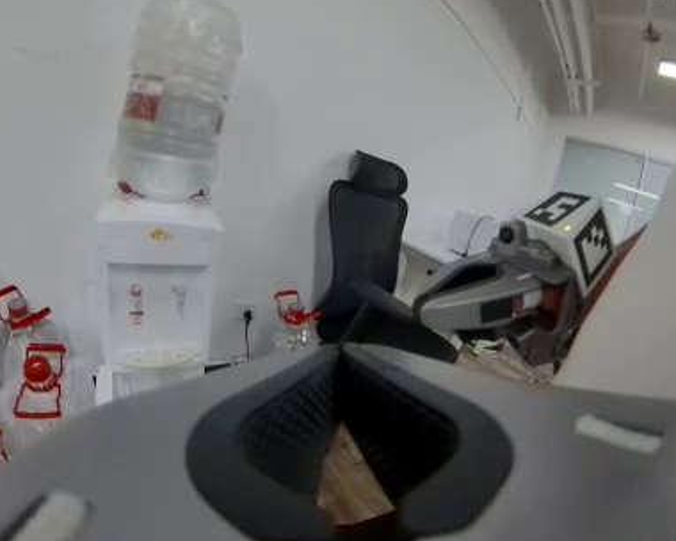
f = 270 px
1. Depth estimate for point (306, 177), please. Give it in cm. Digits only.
103
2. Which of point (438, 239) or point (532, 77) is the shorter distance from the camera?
point (438, 239)
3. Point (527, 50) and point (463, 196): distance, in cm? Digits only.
184
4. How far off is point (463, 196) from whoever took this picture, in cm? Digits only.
187
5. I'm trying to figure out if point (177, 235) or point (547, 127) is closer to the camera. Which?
point (177, 235)
